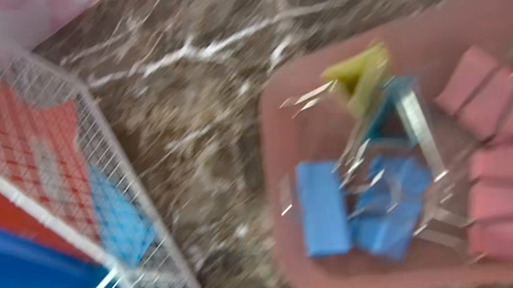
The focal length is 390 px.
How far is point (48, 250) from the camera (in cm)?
29.3
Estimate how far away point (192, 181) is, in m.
0.318
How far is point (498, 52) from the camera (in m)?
0.224
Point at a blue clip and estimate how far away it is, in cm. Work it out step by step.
Location: (326, 234)
Endpoints: (300, 211), (345, 205)
Size in the image = sqrt((345 - 300)**2 + (211 - 205)**2) = 45 px
Actual size ~ 2.6 cm
Depth = focal length * actual size / size in the image = 390 * 2.6 / 45 = 22.5 cm
